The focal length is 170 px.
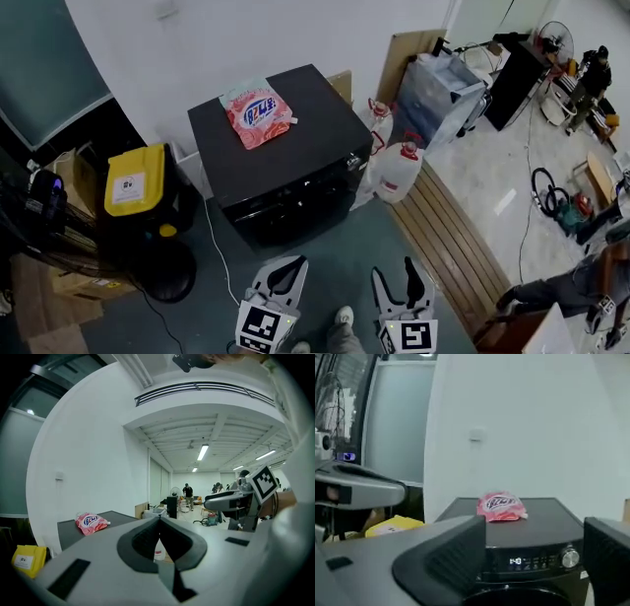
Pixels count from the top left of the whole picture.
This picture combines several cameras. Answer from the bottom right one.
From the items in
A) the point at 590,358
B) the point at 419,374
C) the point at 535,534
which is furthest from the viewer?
the point at 419,374

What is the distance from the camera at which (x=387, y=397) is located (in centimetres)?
164.6

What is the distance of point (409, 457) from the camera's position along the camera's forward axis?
1.678m

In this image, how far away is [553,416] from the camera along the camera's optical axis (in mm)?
1098

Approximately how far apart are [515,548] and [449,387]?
3.897 ft

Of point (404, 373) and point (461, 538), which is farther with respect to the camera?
point (404, 373)

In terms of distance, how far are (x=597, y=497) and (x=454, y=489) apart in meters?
1.181

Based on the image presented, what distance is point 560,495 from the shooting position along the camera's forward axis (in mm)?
1207

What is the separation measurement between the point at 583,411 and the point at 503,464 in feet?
2.609

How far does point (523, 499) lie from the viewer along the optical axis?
0.973m

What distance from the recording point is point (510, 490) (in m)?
1.266

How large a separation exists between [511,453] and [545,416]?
400 mm

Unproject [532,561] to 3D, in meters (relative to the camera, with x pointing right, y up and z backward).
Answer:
(0.175, -0.273, -0.513)

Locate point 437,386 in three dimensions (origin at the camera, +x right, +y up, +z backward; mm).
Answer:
(-308, 697, -1201)

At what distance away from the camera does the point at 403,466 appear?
170.6 centimetres

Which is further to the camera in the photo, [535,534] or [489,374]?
[489,374]

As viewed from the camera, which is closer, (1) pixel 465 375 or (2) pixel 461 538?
(2) pixel 461 538

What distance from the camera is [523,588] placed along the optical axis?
52.0 cm

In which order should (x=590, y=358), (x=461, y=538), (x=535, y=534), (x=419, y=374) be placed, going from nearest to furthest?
(x=461, y=538) → (x=535, y=534) → (x=590, y=358) → (x=419, y=374)

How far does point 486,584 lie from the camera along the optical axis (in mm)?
549

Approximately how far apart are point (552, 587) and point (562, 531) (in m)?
0.208

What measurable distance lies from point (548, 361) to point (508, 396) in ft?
1.539

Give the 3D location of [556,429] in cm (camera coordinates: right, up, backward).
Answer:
(63.3, 37.7, -111.2)
